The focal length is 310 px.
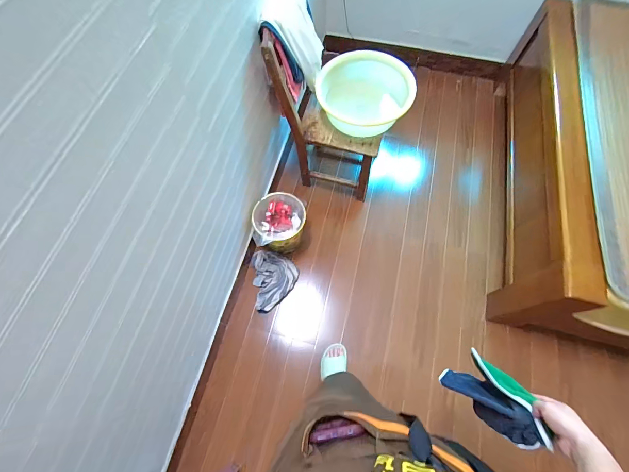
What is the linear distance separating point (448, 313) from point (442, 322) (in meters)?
0.052

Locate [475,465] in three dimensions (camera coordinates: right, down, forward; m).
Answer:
(0.210, 0.300, 0.401)

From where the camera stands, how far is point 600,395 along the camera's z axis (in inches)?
49.22

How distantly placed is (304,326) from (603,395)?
1242mm

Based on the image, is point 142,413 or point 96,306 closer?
point 96,306

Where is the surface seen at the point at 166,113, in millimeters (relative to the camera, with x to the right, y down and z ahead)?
(-307, -256, 639)

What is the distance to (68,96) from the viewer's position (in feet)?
1.434

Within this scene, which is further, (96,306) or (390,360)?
(390,360)

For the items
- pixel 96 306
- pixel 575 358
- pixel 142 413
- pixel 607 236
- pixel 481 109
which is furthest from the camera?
pixel 481 109

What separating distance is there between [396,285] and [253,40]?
1.087 meters

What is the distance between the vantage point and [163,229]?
2.361ft

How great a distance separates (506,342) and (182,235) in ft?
4.375

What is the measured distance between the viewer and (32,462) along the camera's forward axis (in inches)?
20.10

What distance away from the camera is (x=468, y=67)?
1.757 metres

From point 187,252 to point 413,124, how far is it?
1.450 metres

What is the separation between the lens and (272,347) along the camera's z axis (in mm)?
1306

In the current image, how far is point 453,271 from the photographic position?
1.399m

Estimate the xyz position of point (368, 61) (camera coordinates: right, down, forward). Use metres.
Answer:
(0.209, -0.680, 1.193)

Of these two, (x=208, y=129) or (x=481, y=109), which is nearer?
(x=208, y=129)

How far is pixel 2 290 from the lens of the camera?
41.0 centimetres

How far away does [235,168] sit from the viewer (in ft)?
3.449

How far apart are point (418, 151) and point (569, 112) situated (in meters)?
0.684

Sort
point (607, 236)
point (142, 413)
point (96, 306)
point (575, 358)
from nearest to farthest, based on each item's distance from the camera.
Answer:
point (96, 306) → point (142, 413) → point (607, 236) → point (575, 358)
